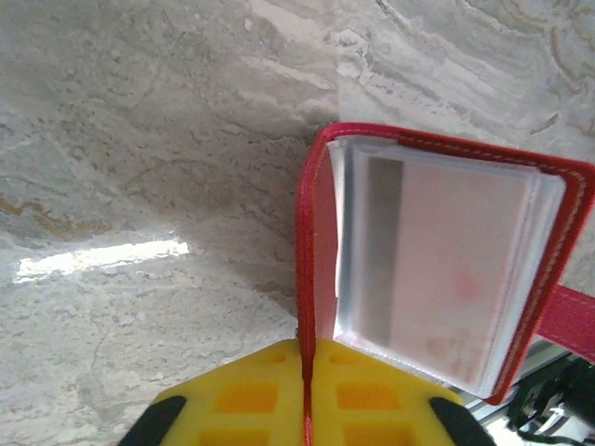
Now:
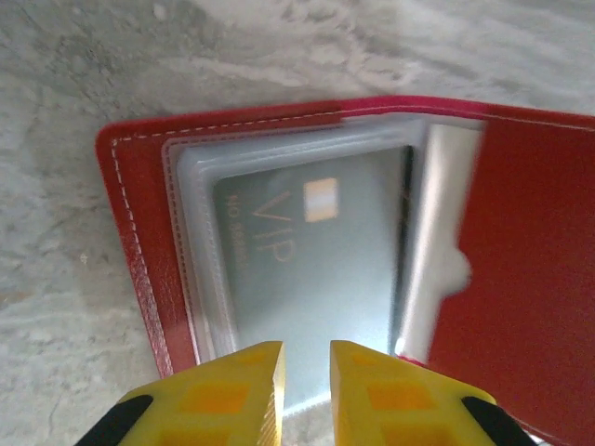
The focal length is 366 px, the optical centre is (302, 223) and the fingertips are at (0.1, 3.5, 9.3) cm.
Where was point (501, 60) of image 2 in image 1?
[455, 90]
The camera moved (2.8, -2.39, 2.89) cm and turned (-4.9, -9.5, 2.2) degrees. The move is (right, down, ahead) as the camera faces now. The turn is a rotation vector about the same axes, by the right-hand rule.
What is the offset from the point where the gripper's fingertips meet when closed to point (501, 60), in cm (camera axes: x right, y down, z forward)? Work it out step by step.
Same point in image 1: (455, 90)
Lens distortion: small
Without the rotation = (455, 90) rotated by (4.9, 9.5, -2.2) degrees = (534, 31)
Shift in x = 534 - 501 = 33 px
Pixels from centre = 534 - 302 = 232 px
Depth = (focal length * move right - pixels from centre * move ahead) / shift = (366 * 2.8 - 232 * 2.89) / 33 = (1024.8 - 670.48) / 33 = 354.32 / 33 = 10.7 cm
Right of the camera ≈ 6.0 cm
Down from the camera ≈ -4.8 cm
From the fingertips = (right, down, depth) - fingertips = (6.0, -4.8, 10.7) - (0.1, 3.5, 9.3) = (5.9, -8.3, 1.4) cm
Between the fingers? no
